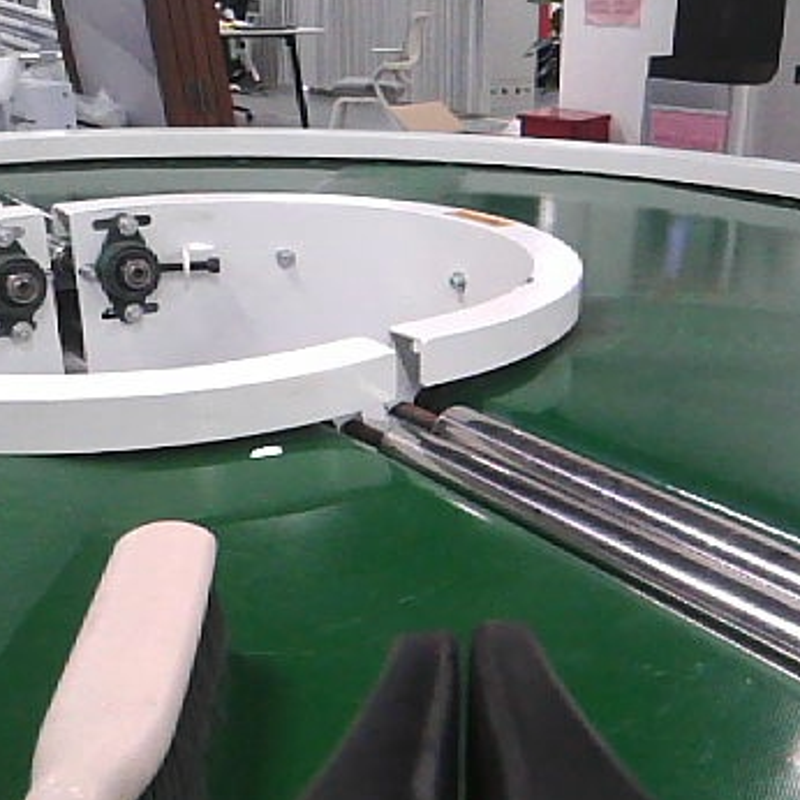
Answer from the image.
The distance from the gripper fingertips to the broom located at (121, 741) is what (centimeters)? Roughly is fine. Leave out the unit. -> 21
